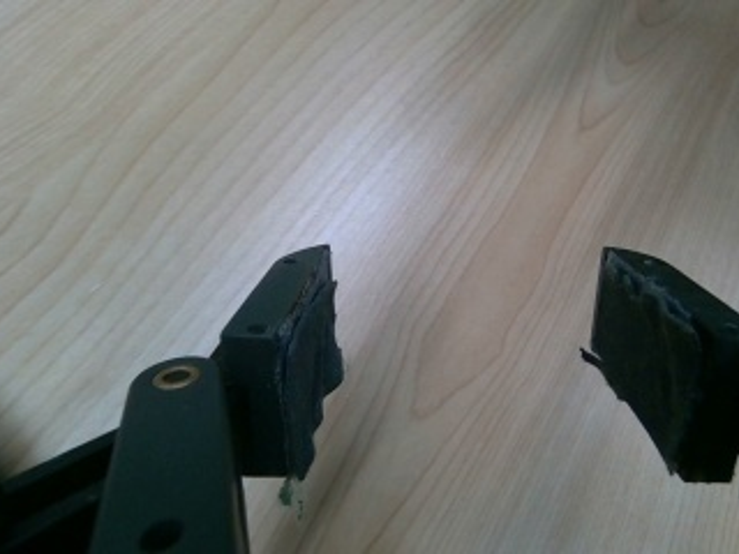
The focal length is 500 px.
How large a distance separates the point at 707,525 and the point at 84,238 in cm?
19.9

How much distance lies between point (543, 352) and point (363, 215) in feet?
0.235

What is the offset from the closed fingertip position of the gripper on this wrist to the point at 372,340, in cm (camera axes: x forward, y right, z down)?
(3.8, -1.9, 1.7)

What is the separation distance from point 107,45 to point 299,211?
91mm

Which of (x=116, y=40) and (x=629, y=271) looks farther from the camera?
(x=116, y=40)

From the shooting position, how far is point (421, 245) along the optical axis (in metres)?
0.162

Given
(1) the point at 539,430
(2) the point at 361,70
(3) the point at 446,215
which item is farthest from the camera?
(2) the point at 361,70

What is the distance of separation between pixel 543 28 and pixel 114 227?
0.182 meters

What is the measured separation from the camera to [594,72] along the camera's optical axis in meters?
0.200

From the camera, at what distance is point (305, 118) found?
0.176 m

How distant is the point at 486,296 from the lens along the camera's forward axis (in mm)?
157

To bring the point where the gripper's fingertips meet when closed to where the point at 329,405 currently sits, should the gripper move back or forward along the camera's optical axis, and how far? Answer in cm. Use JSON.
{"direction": "forward", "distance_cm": 3.1}

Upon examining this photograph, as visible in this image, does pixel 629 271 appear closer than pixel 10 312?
Yes

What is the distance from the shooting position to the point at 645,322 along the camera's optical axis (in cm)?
8.1

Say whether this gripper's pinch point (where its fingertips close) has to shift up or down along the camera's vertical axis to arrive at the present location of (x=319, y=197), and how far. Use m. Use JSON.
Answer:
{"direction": "up", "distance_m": 0.028}

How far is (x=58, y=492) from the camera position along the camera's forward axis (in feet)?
0.218

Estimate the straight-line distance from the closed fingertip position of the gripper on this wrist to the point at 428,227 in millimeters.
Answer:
58

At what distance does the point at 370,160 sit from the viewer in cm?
17.3

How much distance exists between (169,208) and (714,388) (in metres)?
0.148

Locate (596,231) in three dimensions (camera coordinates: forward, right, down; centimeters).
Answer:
(17.0, 8.0, -1.6)

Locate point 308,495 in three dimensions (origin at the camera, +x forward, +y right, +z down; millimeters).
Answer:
(131, -16, 57)

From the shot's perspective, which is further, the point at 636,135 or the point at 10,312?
the point at 636,135

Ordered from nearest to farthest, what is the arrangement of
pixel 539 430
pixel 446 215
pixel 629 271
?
pixel 629 271 → pixel 539 430 → pixel 446 215

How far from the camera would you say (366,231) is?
162 millimetres

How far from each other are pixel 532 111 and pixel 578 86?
0.027 metres

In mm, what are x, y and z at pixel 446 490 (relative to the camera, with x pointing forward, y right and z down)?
(134, 21, 58)

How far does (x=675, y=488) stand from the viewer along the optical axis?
13.9 cm
